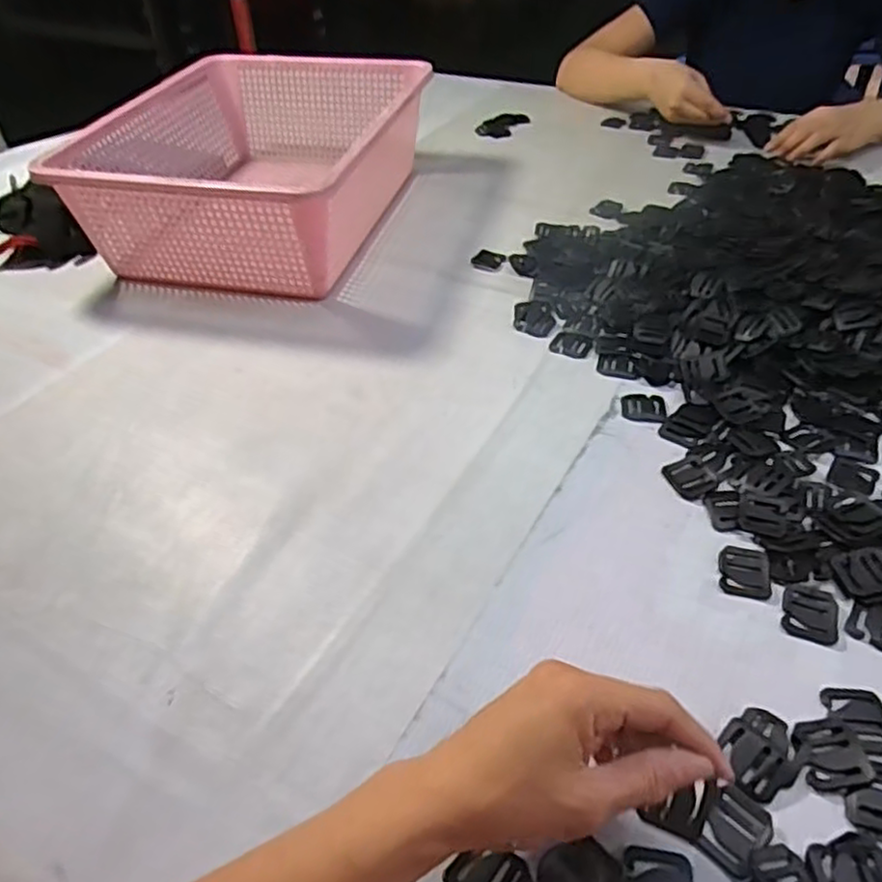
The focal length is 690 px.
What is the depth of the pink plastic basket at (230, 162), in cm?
81.8
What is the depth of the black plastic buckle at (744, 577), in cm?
43.9
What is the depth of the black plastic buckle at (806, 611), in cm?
41.7
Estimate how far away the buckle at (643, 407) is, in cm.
56.1
